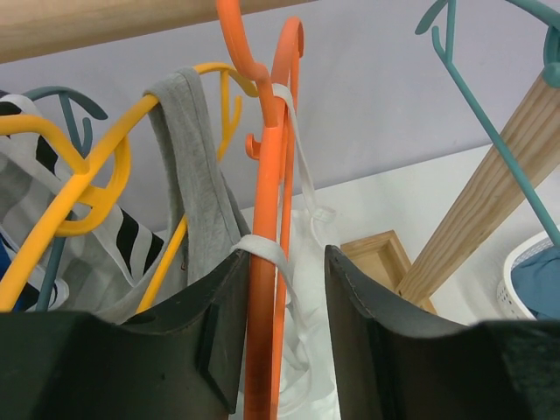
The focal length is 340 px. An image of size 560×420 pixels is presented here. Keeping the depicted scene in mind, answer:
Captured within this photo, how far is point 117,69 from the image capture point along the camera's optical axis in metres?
0.438

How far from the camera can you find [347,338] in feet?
0.305

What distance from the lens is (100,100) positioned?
46.4 centimetres

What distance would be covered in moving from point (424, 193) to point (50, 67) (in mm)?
685

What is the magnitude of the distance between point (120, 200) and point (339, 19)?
49.4 centimetres

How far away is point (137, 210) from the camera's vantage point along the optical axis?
2.222ft

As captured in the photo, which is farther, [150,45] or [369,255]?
[369,255]

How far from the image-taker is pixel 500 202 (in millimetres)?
304

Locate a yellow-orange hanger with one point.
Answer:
[96, 165]

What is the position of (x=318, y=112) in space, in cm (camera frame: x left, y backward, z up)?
(-5.8, -58.8, 16.9)

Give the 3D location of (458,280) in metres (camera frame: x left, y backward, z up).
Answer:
(-0.320, -0.626, -0.129)

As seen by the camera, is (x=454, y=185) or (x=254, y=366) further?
(x=454, y=185)

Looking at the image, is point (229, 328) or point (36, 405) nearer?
point (36, 405)

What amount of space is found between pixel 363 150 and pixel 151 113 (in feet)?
1.840

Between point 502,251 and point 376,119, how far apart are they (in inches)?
13.83

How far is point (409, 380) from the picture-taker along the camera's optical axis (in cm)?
5.3

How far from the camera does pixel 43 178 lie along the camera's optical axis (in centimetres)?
21.4

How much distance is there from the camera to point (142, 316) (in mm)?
74
